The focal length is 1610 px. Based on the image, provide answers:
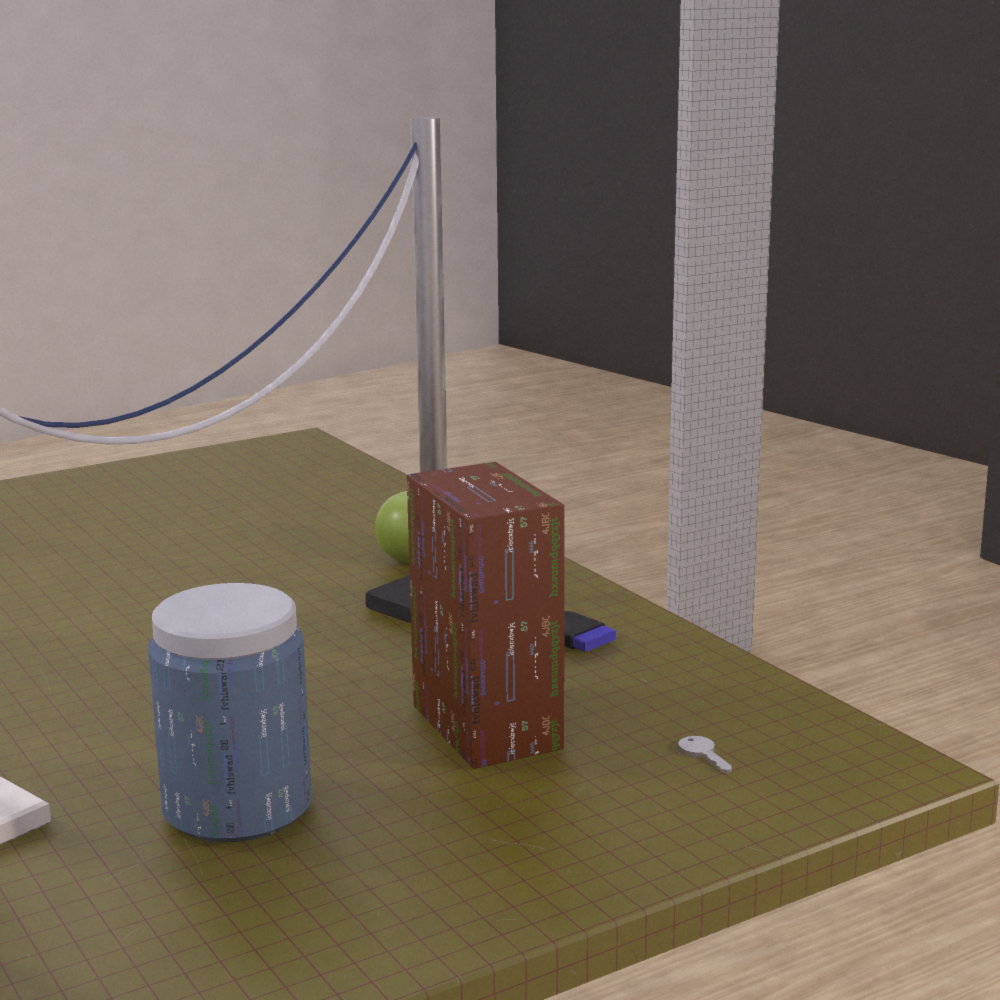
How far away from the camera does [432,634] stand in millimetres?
996

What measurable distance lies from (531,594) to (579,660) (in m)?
0.181

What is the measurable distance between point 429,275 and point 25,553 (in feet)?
1.483

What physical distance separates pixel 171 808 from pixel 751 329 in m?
1.809

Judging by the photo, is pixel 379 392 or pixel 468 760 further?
pixel 379 392

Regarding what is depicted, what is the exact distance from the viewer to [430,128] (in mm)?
1089

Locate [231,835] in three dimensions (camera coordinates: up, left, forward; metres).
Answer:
(-0.183, 0.147, 0.880)

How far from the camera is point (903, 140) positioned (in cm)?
372.0

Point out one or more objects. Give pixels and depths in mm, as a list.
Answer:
- box (487, 611): 938 mm
- key (703, 750): 979 mm

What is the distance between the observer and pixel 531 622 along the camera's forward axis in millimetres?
953

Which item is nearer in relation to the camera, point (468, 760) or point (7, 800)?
point (7, 800)

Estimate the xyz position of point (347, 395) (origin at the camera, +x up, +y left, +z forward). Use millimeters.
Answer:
(286, 418, 4412)

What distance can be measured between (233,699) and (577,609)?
1.322ft

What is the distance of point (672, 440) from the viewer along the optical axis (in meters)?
2.554

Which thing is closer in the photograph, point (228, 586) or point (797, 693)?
point (228, 586)

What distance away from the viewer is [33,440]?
402.0 cm

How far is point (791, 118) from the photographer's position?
395.2 centimetres

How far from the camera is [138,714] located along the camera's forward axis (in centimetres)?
104.2
